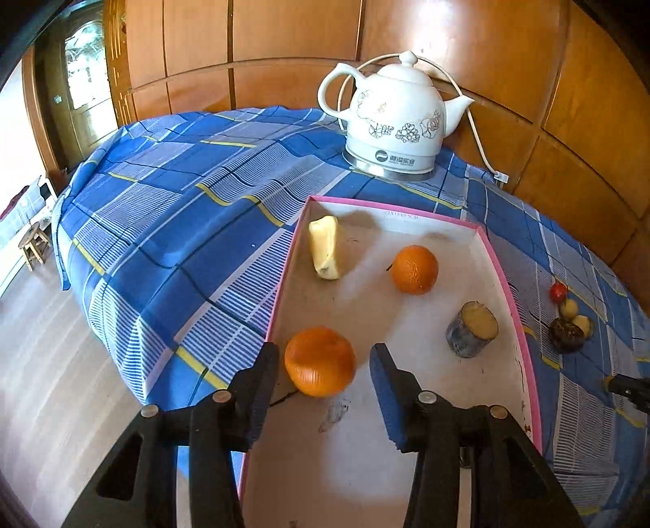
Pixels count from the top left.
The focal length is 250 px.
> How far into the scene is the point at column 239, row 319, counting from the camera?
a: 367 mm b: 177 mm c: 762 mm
b
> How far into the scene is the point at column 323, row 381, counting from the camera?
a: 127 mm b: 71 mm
a
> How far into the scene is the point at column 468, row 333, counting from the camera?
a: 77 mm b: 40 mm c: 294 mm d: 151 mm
d
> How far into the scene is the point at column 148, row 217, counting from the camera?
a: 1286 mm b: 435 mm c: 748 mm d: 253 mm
d
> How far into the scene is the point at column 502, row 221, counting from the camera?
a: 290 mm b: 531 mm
a
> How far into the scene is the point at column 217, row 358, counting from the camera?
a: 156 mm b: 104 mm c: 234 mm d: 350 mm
a
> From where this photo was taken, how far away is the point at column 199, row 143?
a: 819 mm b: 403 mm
b
